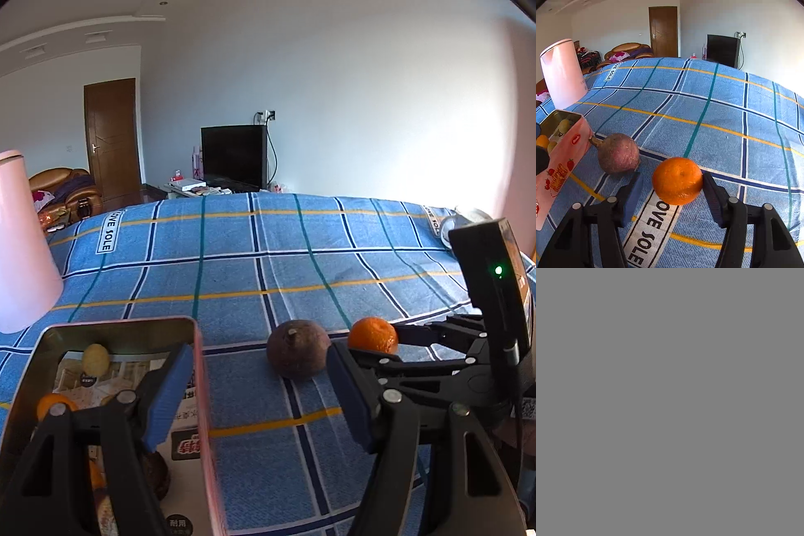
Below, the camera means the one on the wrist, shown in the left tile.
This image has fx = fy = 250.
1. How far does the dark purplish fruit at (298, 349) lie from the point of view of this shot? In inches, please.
6.8in
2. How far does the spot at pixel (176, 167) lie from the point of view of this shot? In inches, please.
110.3in
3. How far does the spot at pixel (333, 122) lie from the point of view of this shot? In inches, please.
48.5in
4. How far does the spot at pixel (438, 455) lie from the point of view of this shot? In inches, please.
1.9in
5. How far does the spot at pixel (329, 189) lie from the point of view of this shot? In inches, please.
56.5in
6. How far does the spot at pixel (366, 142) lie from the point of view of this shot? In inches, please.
45.1in
